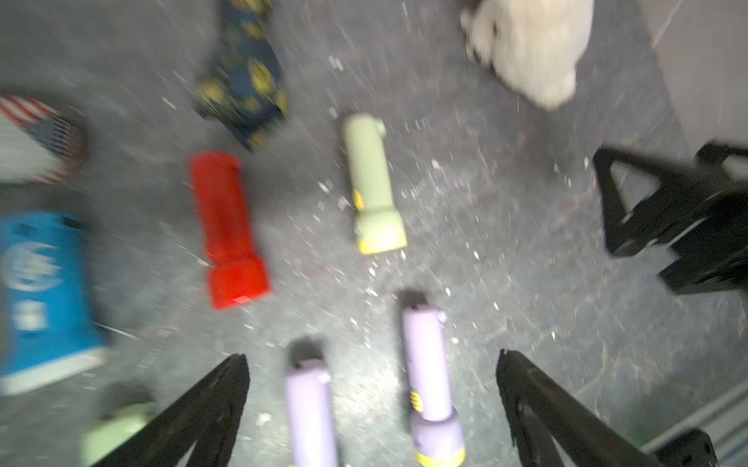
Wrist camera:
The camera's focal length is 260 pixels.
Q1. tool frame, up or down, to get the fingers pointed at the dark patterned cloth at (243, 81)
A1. up

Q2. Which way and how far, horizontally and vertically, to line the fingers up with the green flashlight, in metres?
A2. left 0.000 metres, then up 0.014 metres

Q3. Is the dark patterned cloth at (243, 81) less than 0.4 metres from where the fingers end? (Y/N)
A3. Y

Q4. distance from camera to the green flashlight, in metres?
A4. 0.230 metres

